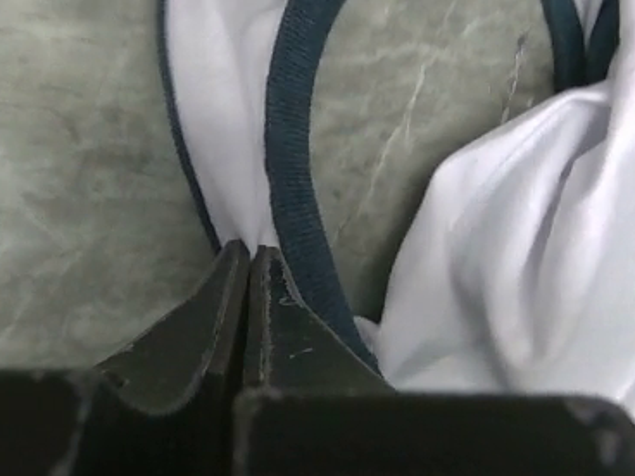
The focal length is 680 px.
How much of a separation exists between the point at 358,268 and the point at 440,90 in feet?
0.188

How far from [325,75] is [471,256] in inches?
2.54

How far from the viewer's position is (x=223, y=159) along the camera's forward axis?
16.6 centimetres

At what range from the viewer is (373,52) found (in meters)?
0.185

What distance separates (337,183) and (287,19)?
4.8 centimetres

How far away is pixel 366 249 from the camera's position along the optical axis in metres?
0.198

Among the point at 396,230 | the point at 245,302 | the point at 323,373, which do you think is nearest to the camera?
the point at 323,373

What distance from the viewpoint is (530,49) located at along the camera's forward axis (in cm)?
20.8

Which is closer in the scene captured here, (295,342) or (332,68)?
(295,342)

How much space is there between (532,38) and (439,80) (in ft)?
0.119

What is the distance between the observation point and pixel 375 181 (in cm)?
19.5

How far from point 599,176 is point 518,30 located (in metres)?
0.055

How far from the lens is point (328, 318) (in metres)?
0.178

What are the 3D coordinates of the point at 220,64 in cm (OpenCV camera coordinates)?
(-2.4, -4.2, 16.0)

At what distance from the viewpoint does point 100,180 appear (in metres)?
0.162

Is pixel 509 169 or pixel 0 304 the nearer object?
pixel 0 304

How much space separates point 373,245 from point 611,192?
0.065m

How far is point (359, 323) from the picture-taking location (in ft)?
0.642

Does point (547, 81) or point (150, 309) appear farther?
point (547, 81)

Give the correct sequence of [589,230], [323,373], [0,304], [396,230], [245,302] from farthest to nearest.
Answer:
[396,230] → [589,230] → [0,304] → [245,302] → [323,373]

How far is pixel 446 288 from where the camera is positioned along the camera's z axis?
0.636ft

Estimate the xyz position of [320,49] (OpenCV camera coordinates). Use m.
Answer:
(0.001, -0.049, 0.174)

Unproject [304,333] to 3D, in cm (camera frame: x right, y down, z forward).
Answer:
(-0.2, 1.3, 9.5)
